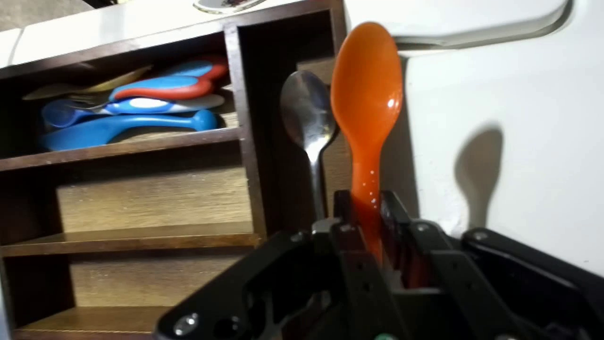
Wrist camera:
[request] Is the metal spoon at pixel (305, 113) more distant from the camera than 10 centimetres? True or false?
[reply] true
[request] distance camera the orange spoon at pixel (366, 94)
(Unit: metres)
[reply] The camera is 0.157 metres from the orange spoon at pixel (366, 94).
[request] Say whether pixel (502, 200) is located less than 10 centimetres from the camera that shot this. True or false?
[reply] false
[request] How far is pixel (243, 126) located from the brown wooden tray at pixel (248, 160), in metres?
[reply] They're about 0.023 metres apart.
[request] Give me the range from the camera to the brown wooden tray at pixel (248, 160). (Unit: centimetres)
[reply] The depth is 22.7 centimetres.
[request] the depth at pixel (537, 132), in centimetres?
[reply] Roughly 23.4 centimetres.
